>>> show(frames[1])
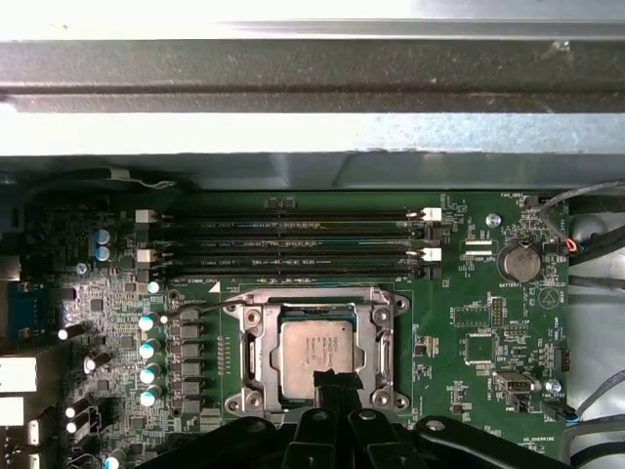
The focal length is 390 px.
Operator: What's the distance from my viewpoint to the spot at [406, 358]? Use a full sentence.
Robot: Looking through the camera, the spot at [406, 358] is about 8.6 inches away.
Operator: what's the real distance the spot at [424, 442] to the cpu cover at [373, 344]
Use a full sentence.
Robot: As the crow flies, the spot at [424, 442] to the cpu cover at [373, 344] is 4.3 inches.
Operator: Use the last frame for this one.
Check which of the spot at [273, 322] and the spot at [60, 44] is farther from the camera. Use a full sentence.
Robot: Looking at the spot at [273, 322] and the spot at [60, 44], the one further back is the spot at [273, 322].
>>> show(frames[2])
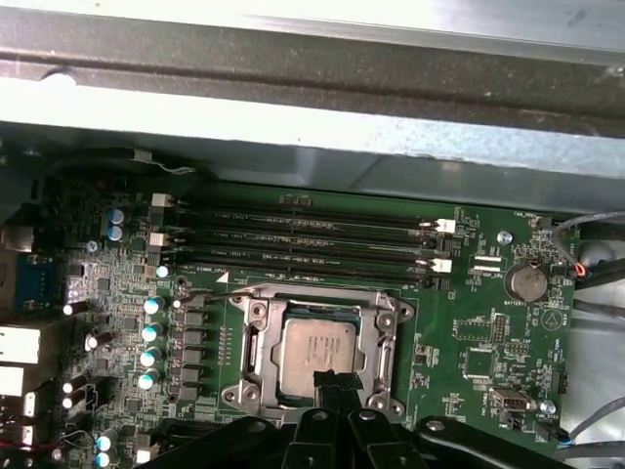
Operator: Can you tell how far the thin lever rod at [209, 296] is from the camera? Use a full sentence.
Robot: Measured from the camera, the thin lever rod at [209, 296] is 8.4 inches away.
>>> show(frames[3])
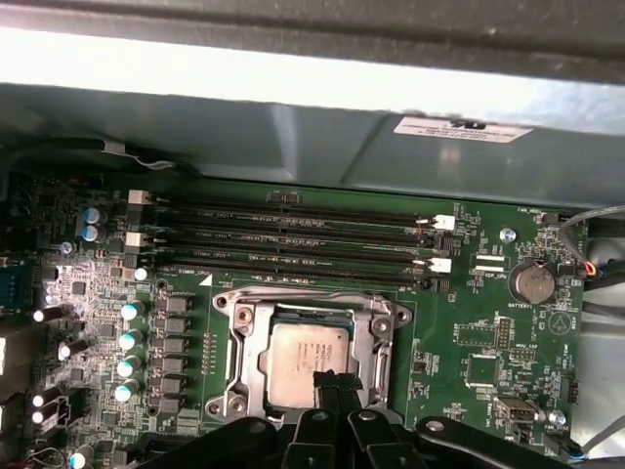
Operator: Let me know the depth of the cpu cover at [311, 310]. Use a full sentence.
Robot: In camera coordinates, the cpu cover at [311, 310] has a depth of 7.9 inches.
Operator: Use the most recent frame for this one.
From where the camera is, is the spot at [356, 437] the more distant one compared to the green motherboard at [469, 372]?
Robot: no
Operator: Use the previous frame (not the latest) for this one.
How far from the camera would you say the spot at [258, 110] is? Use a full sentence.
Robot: The camera is separated from the spot at [258, 110] by 2.6 inches.
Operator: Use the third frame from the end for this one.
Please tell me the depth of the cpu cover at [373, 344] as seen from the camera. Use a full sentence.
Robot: Relative to the camera, the cpu cover at [373, 344] sits at a depth of 8.2 inches.
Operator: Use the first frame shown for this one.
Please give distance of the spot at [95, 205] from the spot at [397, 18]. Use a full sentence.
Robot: The distance of the spot at [95, 205] from the spot at [397, 18] is about 8.2 inches.
